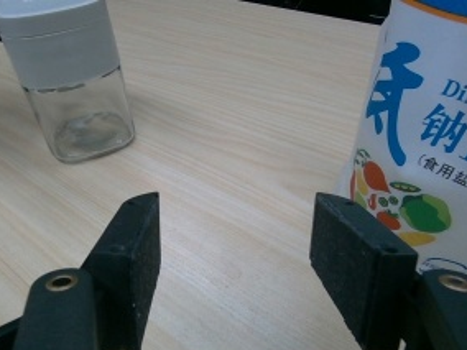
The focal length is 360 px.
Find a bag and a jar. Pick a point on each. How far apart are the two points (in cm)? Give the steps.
Bag: pixel (459, 138), depth ≈ 12.4 cm
Jar: pixel (74, 82), depth ≈ 25.3 cm
Gap across the image ≈ 19.2 cm
Depth gap = 25.3 - 12.4 = 12.9 cm
Distance = √(gap across the image² + depth gap²) = √(19.2² + 12.9²) = 23.1 cm
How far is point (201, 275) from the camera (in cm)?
21.1
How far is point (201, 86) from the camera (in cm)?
37.6
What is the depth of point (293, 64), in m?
0.402
